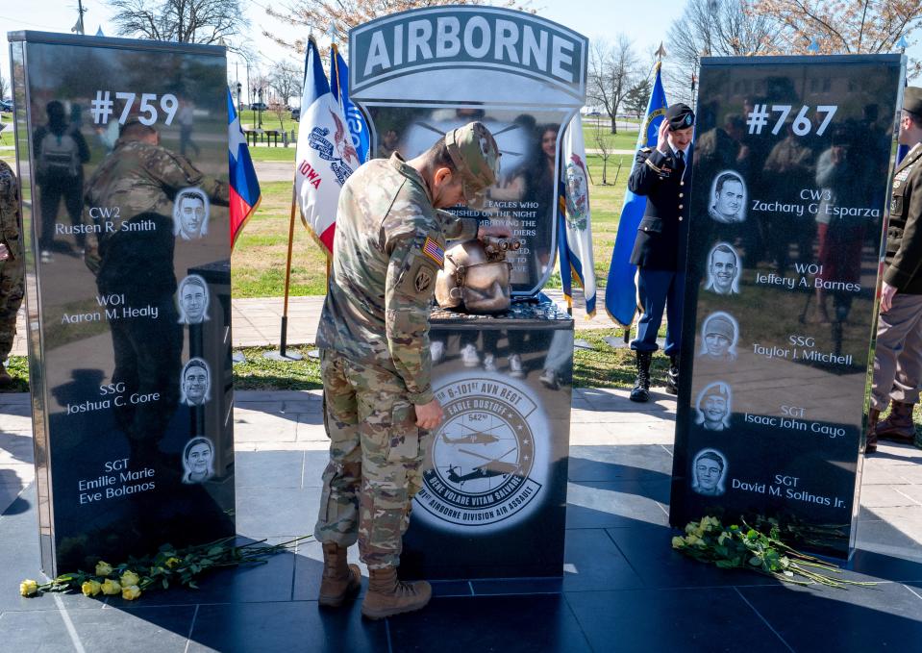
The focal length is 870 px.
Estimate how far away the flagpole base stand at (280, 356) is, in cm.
725.8
